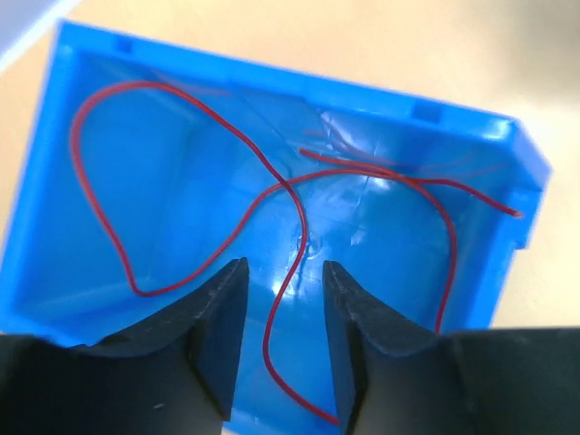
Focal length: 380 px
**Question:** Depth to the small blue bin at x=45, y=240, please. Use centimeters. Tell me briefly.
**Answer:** The camera sees the small blue bin at x=45, y=240 at a depth of 18.9 centimeters.

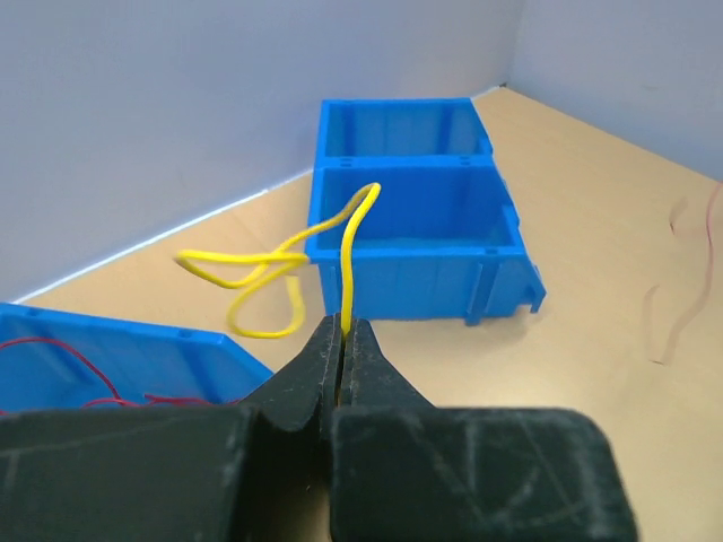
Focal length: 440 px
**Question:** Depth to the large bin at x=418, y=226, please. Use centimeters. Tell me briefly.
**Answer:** The camera sees the large bin at x=418, y=226 at a depth of 55.6 centimeters.

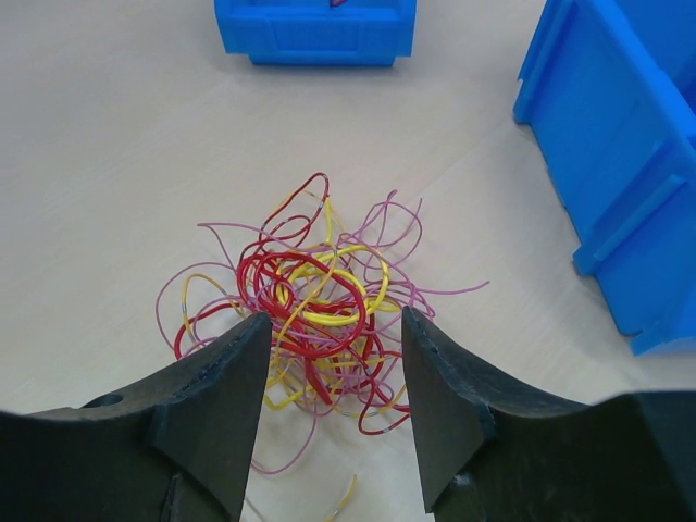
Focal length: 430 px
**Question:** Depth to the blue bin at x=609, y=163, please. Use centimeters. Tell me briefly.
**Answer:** The camera sees the blue bin at x=609, y=163 at a depth of 24.0 centimeters.

